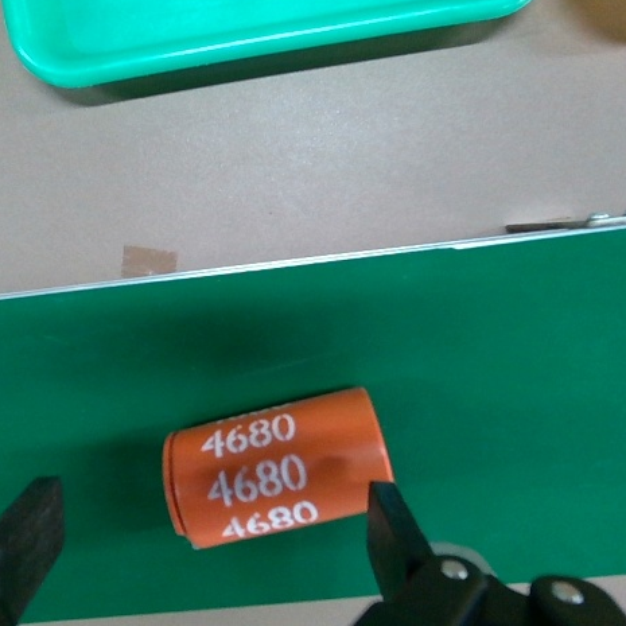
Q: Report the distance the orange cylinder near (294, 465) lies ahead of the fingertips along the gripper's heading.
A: About 2.3 cm
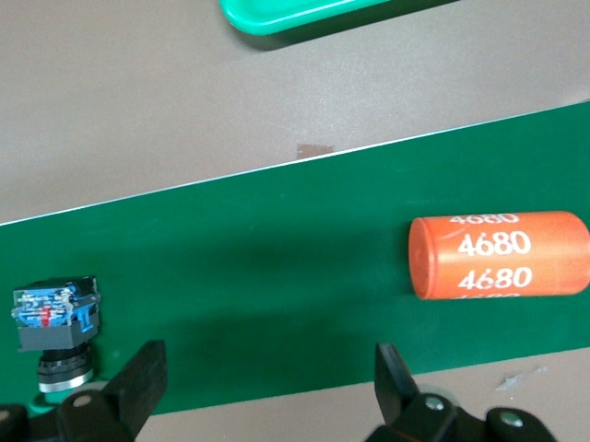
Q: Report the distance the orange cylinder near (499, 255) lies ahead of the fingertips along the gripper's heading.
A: About 1.6 cm
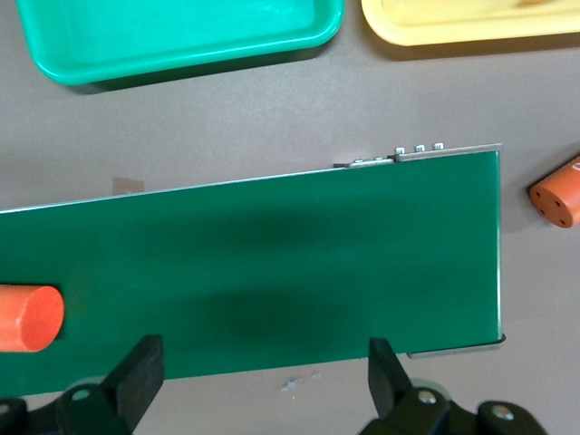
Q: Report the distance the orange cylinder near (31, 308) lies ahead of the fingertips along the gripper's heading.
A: About 7.8 cm
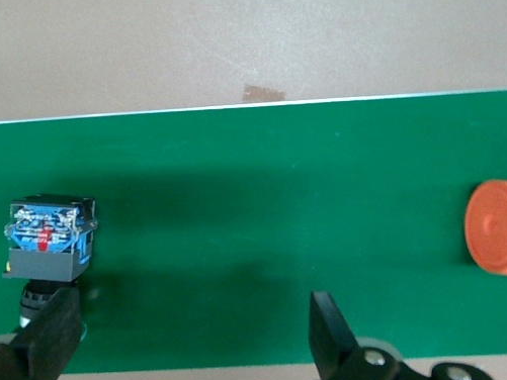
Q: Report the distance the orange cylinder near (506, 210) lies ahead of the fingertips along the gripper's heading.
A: About 2.0 cm
